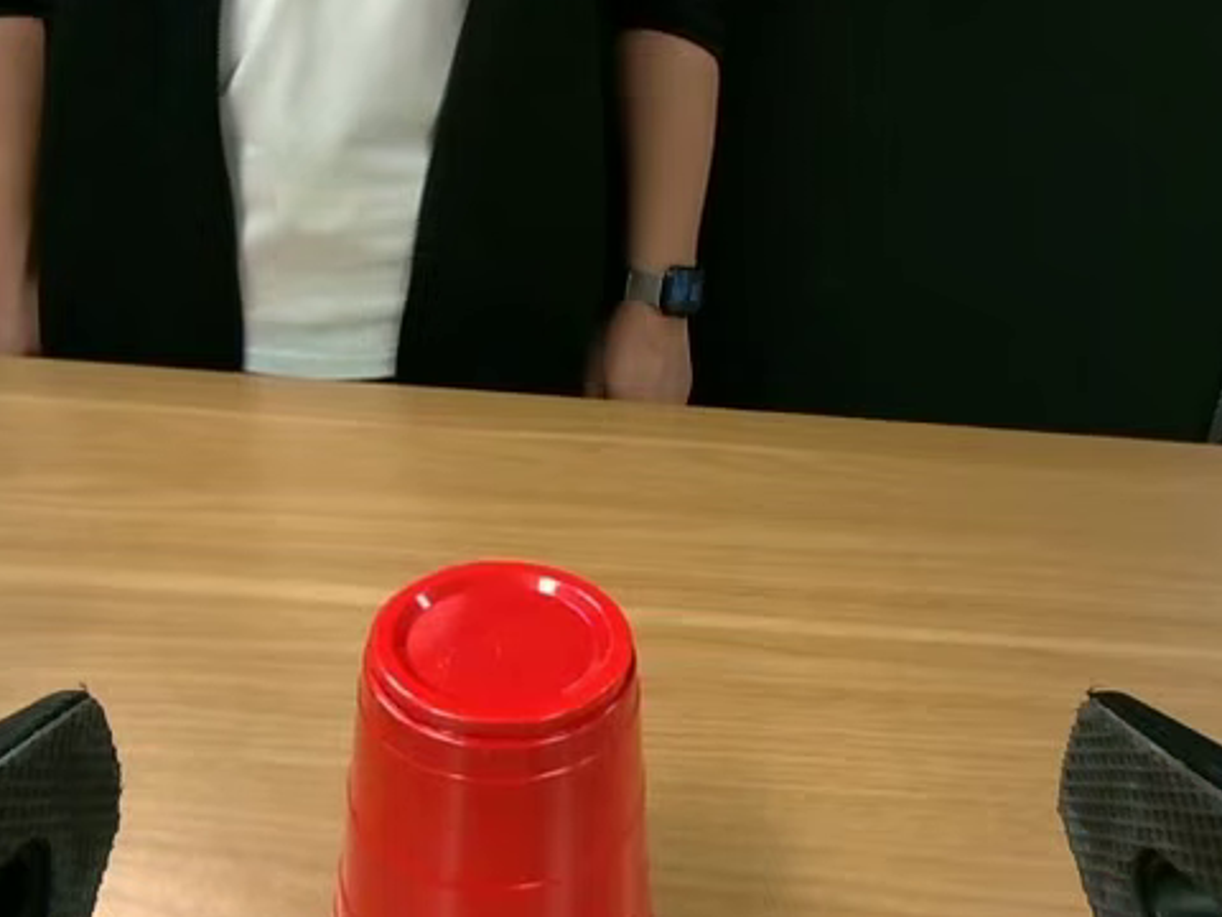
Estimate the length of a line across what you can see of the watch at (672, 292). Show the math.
True size ~ 5.5 cm
Edge pixels: (627, 292), (703, 292)
Apparent size = 703 - 627 = 76 px
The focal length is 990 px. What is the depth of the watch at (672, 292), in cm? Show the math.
Distance = focal length * true size / apparent size = 990 * 5.5 / 76 = 71.6 cm
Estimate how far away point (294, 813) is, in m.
0.321
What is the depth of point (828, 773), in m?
0.352
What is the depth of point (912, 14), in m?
0.761
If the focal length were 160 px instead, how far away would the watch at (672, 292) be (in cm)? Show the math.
Distance = focal length * true size / apparent size = 160 * 5.5 / 76 = 11.6 cm
